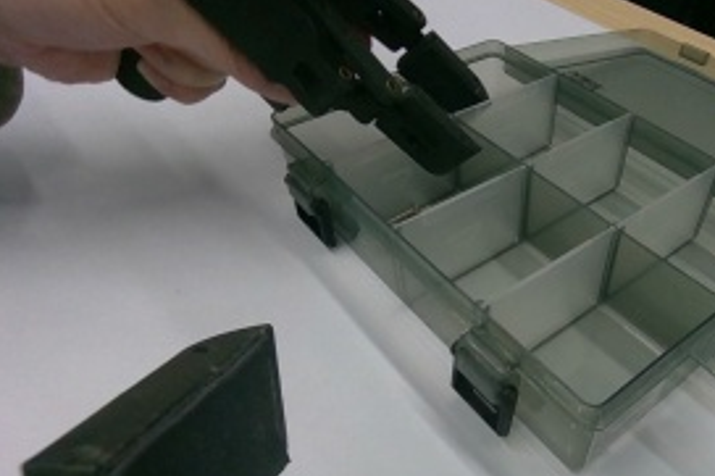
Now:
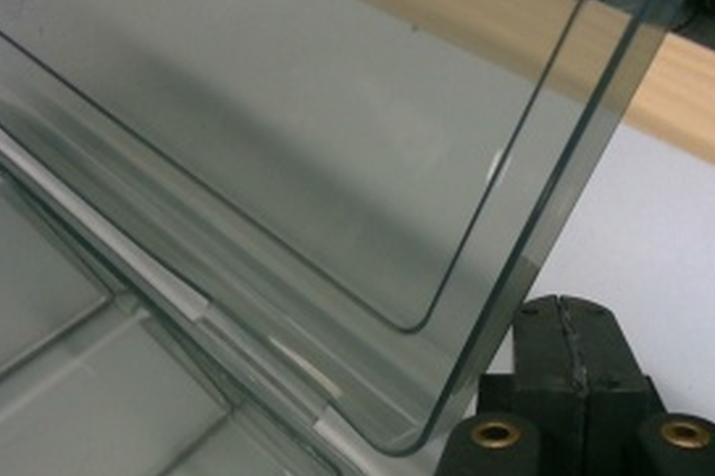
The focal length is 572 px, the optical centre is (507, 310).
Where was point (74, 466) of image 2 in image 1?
[667, 228]
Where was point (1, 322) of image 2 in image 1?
[589, 183]
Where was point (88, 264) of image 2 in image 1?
[622, 166]
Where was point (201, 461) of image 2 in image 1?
[681, 256]
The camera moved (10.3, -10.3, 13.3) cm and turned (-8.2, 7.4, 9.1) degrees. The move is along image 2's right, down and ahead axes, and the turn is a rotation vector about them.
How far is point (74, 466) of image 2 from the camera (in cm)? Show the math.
Same point in image 1: (667, 228)
Lens distortion: small
Without the rotation = (667, 228) rotated by (8.2, -7.4, -9.1) degrees = (572, 127)
Parallax in x = 572 - 74 = 498 px
Pixels from centre = 572 - 507 = 65 px
Depth = (focal length * move right - pixels from centre * move ahead) / parallax = (572 * 10.3 - 65 * 13.3) / 498 = (5891.6 - 864.5) / 498 = 5027.1 / 498 = 10.1 cm
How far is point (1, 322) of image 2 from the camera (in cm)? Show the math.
Same point in image 1: (589, 183)
Lens distortion: small
Without the rotation = (589, 183) rotated by (8.2, -7.4, -9.1) degrees = (488, 89)
Parallax in x = 488 - 1 = 487 px
Pixels from centre = 488 - 507 = -19 px
Depth = (focal length * move right - pixels from centre * move ahead) / parallax = (572 * 10.3 - (-19) * 13.3) / 487 = (5891.6 - (-252.7)) / 487 = 6144.3 / 487 = 12.6 cm
